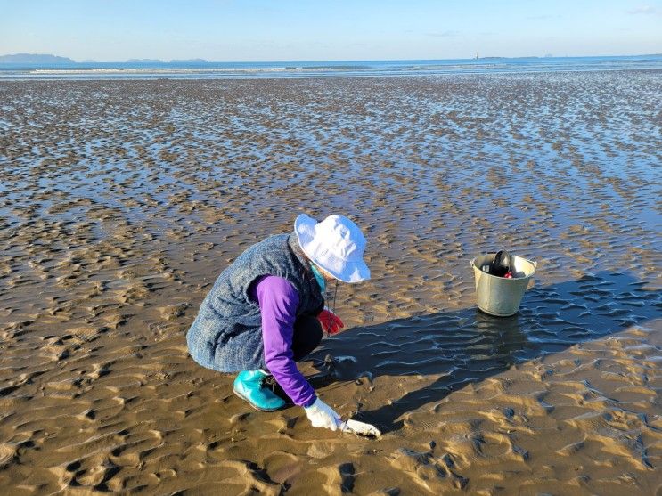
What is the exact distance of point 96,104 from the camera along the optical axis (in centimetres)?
2292

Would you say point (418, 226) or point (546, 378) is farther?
point (418, 226)

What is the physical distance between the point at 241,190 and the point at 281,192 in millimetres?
720

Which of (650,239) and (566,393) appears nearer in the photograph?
(566,393)

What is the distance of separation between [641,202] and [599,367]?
5.33 metres

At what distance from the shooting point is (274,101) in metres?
24.6

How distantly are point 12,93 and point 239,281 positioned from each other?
3151 cm

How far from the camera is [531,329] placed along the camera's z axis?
4758 mm

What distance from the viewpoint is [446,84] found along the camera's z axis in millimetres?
35469

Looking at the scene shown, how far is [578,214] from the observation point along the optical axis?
25.9 feet

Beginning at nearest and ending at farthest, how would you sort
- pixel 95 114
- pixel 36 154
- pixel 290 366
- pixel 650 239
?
1. pixel 290 366
2. pixel 650 239
3. pixel 36 154
4. pixel 95 114

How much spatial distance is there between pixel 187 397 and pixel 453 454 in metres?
1.88

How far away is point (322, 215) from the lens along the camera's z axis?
27.0 ft

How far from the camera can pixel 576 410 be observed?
3.63 meters

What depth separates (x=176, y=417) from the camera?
360cm

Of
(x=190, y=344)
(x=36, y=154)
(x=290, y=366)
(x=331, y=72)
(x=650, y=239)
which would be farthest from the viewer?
(x=331, y=72)

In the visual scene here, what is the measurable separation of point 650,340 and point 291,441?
3227mm

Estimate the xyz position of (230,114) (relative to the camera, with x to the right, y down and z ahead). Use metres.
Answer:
(-3.82, -5.07, 20.03)

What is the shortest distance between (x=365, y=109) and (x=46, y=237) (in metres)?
16.5

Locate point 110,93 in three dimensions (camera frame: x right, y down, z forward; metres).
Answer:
(-12.05, -8.45, 28.81)

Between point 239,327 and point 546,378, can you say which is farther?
point 546,378

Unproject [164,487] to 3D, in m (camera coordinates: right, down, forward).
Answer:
(-0.95, 1.36, 3.00)

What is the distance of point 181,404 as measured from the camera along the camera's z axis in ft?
12.2
